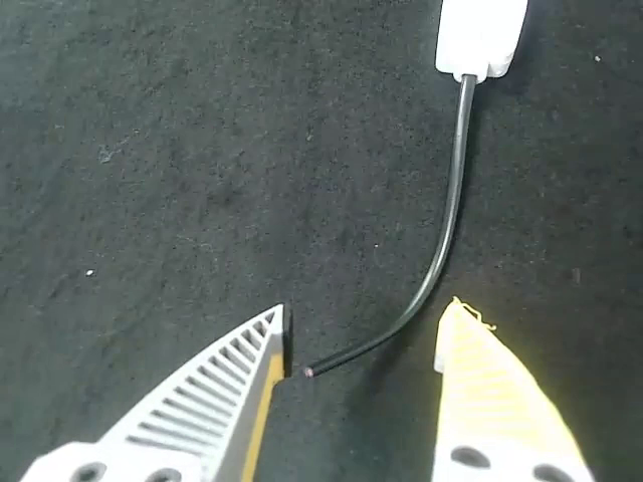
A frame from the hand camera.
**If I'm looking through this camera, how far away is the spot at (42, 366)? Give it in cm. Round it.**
18 cm.

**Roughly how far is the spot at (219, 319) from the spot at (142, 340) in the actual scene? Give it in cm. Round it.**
3 cm.

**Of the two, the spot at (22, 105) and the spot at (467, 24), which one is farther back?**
The spot at (22, 105).

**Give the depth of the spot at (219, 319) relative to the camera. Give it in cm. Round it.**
17 cm.

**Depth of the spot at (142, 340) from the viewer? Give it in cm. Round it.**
17 cm.

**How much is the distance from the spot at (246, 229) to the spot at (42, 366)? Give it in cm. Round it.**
9 cm.

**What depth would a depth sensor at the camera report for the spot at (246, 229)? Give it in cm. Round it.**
18 cm.

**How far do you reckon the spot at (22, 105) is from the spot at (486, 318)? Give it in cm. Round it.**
22 cm.

